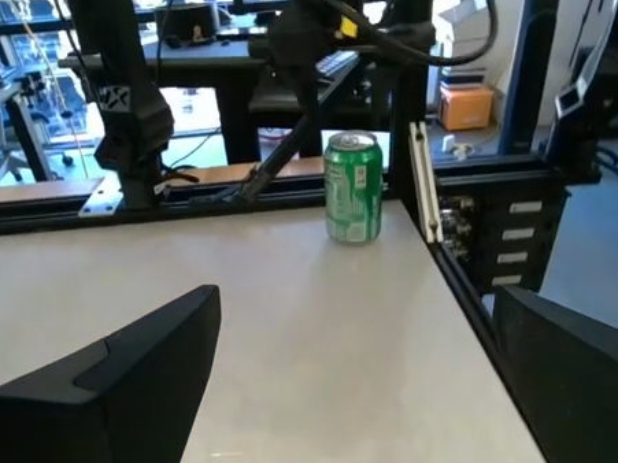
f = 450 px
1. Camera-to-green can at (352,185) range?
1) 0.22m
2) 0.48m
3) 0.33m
2
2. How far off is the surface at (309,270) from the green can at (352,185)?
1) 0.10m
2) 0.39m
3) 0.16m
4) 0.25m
1
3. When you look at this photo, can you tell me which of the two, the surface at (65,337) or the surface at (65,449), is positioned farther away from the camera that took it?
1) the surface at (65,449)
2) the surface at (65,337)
2
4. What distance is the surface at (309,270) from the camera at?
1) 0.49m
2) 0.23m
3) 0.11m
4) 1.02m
1
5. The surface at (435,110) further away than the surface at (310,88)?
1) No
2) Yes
2
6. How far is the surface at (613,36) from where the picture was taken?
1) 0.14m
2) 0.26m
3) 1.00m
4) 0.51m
4
